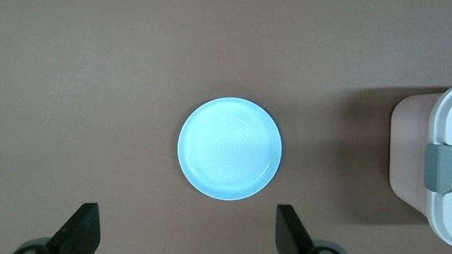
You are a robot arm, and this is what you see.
jaw tip to the light blue plate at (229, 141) distance ... 391 mm
the container at (422, 118) left-right relation to gripper ... Right
end effector to the container at (422, 118) axial ... 286 mm
